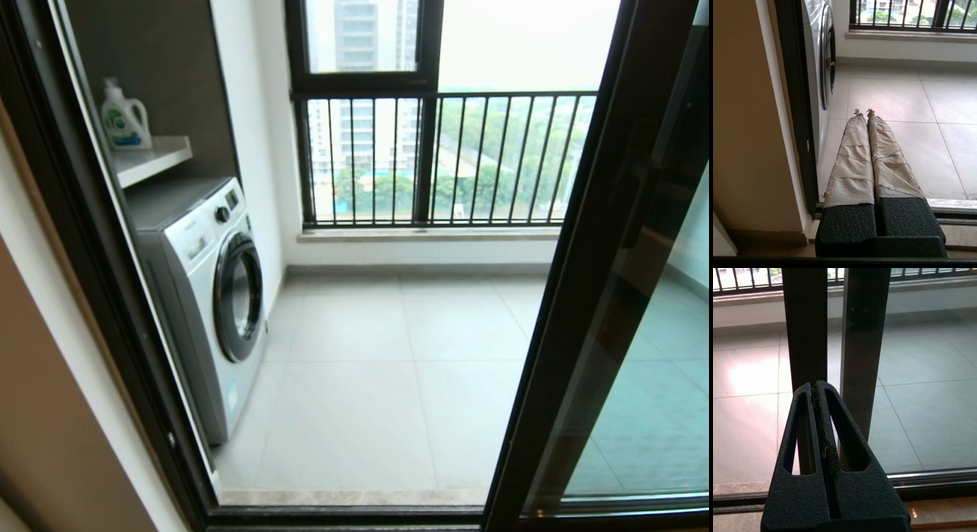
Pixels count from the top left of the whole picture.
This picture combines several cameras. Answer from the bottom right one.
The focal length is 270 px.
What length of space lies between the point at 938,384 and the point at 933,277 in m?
1.10

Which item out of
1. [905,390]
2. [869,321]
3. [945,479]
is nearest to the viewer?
[869,321]

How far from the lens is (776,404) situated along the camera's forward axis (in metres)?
1.46

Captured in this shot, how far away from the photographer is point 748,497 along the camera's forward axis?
3.175 ft

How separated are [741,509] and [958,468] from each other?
2.865 ft

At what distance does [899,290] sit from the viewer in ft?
7.12

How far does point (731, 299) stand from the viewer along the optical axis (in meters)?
2.04

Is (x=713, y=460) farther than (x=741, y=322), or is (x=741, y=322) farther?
(x=741, y=322)

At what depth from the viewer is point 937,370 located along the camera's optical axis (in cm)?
180.7

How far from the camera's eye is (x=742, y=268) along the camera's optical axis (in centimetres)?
210.8

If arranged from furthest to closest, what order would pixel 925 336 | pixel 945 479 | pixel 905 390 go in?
1. pixel 925 336
2. pixel 905 390
3. pixel 945 479

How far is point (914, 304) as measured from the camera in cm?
225.3

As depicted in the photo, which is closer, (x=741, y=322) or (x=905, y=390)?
(x=905, y=390)

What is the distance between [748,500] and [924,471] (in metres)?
0.68

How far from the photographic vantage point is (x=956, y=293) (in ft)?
7.36

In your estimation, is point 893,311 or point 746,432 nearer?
point 746,432

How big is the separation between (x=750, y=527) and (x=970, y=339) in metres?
1.87

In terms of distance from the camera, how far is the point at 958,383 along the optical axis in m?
1.71

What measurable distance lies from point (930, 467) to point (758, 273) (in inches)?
76.18

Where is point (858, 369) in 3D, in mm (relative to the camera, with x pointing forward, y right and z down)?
(679, 30, -75)

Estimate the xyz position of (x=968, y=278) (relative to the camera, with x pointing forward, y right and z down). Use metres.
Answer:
(2.320, 0.936, -0.944)

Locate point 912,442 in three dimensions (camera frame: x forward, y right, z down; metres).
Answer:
(1.356, 0.304, 0.199)

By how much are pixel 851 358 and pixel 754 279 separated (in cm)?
192.9
